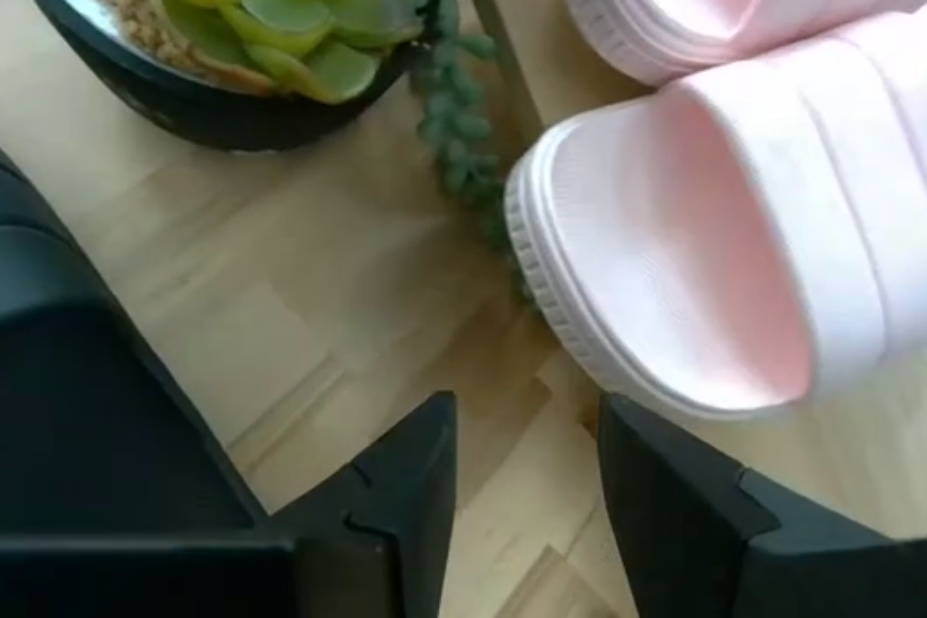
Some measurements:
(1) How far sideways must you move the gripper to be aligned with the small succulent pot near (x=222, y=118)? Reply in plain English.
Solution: The left/right displacement of the small succulent pot near (x=222, y=118) relative to the tool tip is 0.076m to the left.
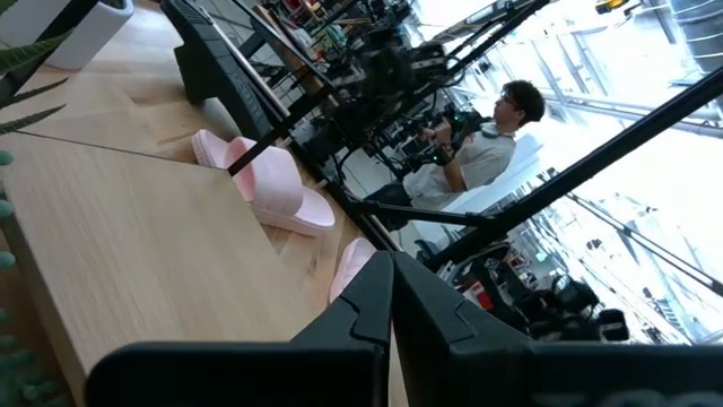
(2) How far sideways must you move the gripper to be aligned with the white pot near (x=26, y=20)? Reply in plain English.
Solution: The left/right displacement of the white pot near (x=26, y=20) relative to the tool tip is 0.278m to the left.
